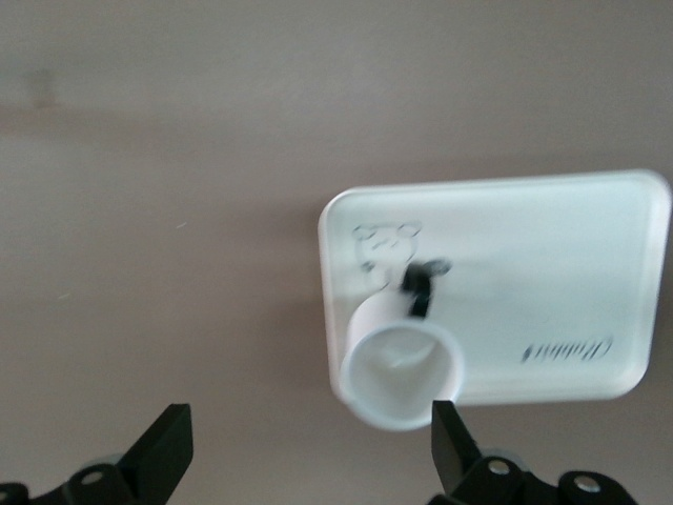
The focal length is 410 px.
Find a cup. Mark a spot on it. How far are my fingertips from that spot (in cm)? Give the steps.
Where the fingertips would meet: at (314, 411), depth ≈ 16.4 cm
Cup: at (403, 363), depth ≈ 40.4 cm
Forward = object depth - fingertip depth = 40.4 - 16.4 = 24.0 cm
Right of the fingertips ≈ 7.3 cm
Down from the fingertips ≈ 4.3 cm
Distance = √(forward² + right² + down²) = √(24.0² + 7.3² + 4.3²) = 25.5 cm
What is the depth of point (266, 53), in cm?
34.0
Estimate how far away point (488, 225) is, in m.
0.371
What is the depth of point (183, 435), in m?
0.144
